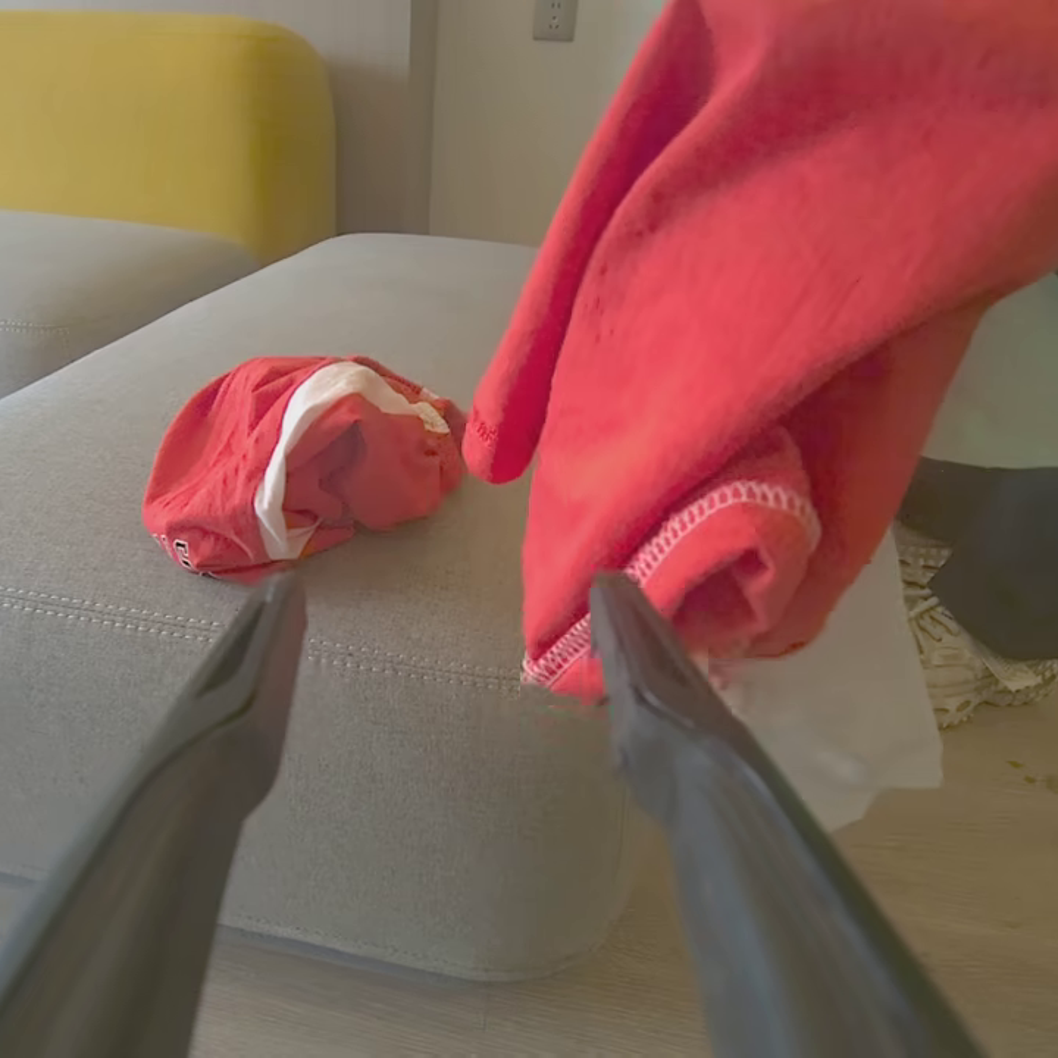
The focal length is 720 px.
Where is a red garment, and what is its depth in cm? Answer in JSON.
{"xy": [313, 445], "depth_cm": 33.3}
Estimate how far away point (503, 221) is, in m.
1.554
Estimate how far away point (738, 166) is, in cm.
14.5
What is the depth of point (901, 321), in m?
0.125
